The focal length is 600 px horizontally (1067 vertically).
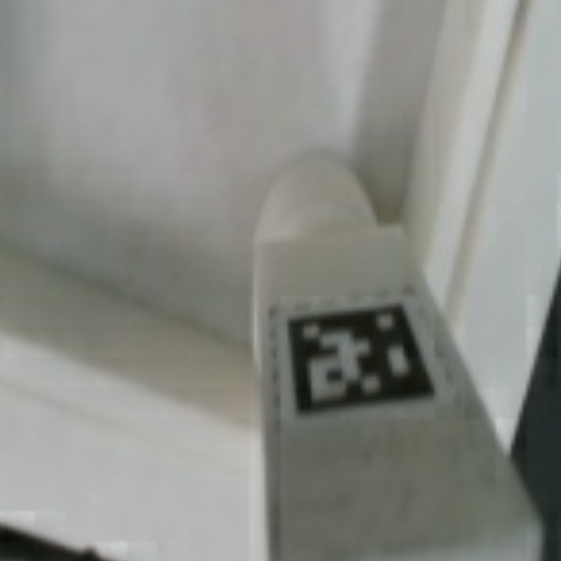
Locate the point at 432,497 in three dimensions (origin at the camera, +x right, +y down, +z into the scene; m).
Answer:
(0.018, 0.015, 0.071)

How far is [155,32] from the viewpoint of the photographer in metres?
0.148

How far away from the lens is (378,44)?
150 mm

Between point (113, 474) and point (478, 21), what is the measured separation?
10.0 cm

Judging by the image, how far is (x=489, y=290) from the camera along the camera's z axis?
0.445 feet

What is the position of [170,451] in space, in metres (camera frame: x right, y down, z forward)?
(-0.025, 0.022, 0.143)

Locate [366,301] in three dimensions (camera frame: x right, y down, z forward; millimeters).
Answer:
(15, 2, 105)

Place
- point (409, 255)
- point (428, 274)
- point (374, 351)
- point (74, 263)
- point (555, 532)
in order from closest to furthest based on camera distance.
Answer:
1. point (374, 351)
2. point (409, 255)
3. point (428, 274)
4. point (74, 263)
5. point (555, 532)

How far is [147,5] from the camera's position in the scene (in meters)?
0.147

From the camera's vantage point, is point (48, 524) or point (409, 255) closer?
point (409, 255)

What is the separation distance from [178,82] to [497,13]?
0.075 meters

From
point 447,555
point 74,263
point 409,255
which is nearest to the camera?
point 447,555

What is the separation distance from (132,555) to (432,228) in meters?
0.084

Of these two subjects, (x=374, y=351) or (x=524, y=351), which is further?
(x=524, y=351)

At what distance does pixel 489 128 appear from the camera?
13.0cm

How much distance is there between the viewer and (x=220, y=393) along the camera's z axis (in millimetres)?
149

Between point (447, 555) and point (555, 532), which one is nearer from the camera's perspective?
point (447, 555)

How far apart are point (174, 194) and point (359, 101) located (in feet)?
0.160

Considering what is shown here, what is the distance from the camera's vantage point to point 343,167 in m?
0.156

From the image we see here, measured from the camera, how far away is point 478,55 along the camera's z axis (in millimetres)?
126

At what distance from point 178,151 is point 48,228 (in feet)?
0.114

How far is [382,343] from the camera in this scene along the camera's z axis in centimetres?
9.5

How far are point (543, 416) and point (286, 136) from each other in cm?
9.1
